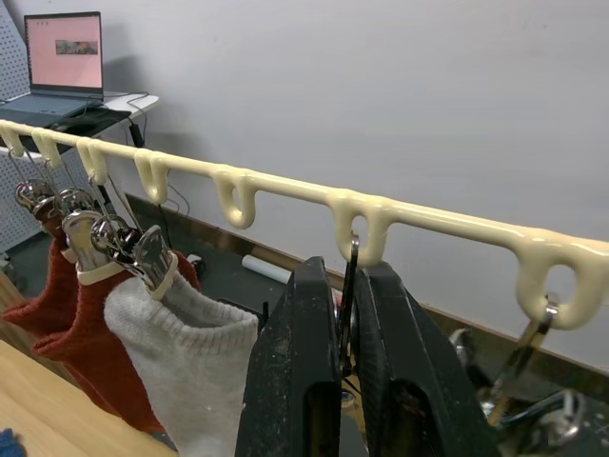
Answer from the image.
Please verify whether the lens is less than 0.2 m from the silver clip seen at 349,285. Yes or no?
yes
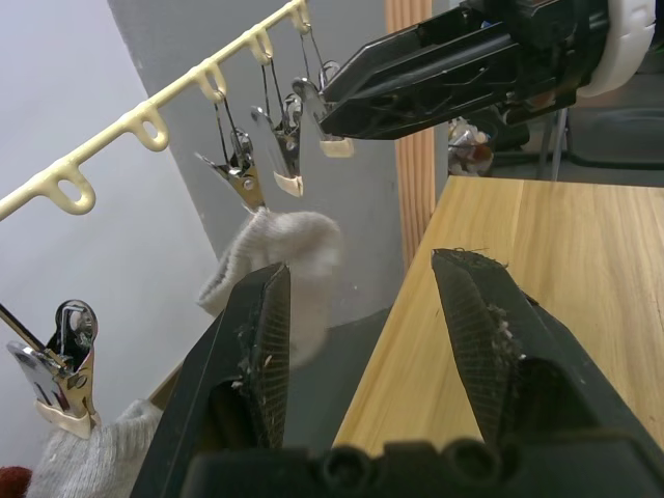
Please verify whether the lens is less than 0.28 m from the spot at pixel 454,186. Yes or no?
no
